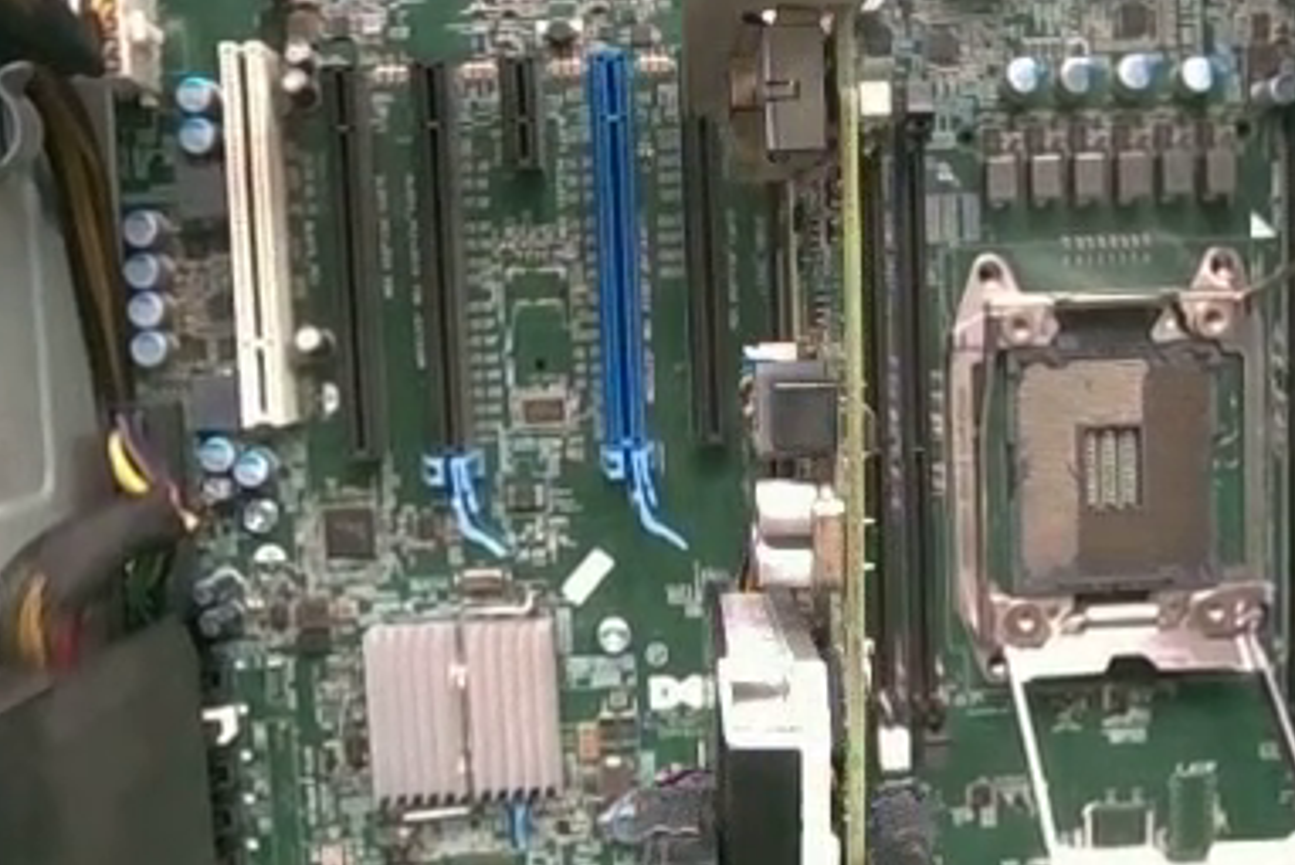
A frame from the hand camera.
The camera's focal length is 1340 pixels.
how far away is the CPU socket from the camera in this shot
approximately 12.5 in
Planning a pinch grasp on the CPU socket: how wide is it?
approximately 3.1 in
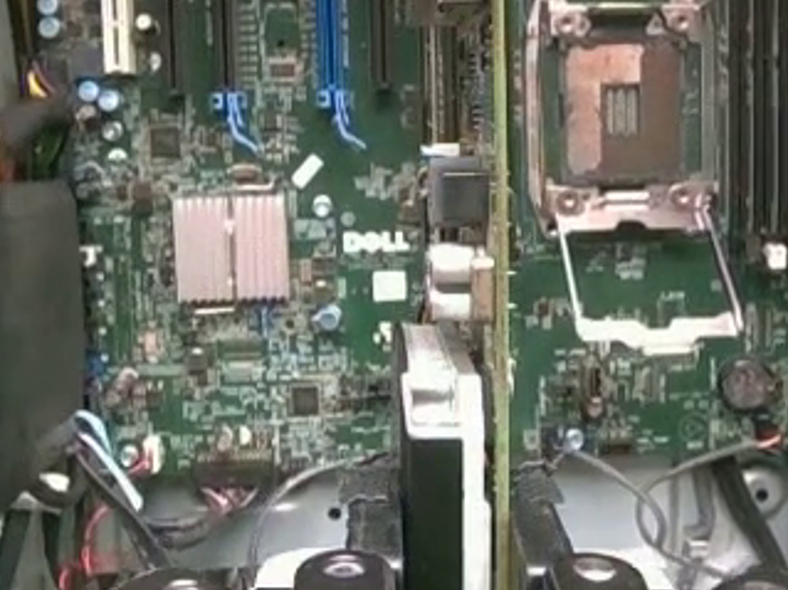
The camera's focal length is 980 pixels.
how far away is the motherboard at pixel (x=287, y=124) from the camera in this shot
approximately 15.3 in
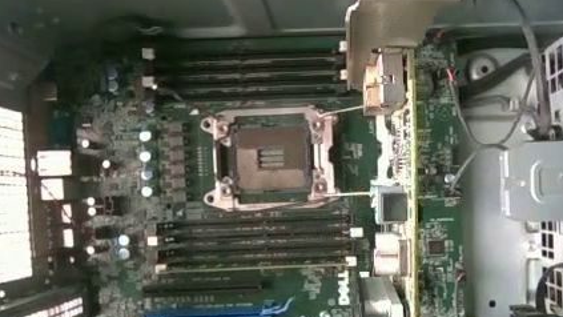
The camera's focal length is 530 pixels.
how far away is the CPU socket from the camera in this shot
approximately 15.5 in
